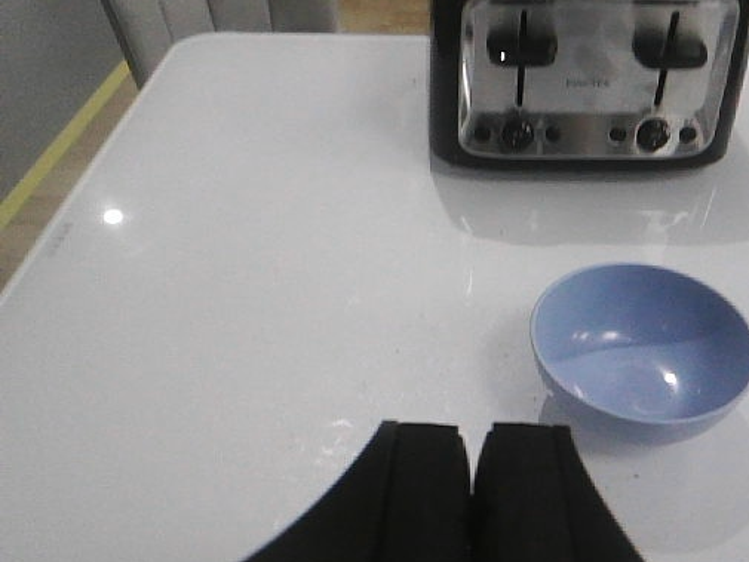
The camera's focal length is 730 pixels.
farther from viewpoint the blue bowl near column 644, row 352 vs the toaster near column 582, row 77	toaster
